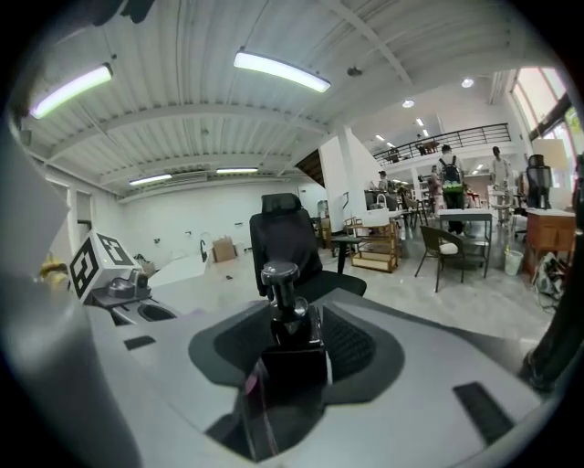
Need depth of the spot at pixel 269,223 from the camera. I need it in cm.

100.8 cm

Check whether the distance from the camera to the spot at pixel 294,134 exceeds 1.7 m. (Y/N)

Y

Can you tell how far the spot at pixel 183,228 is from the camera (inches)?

156.6 in

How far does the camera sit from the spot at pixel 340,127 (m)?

2.352 m

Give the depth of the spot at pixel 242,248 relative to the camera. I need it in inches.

180.2 in

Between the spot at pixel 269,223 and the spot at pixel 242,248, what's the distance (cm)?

396.4 cm

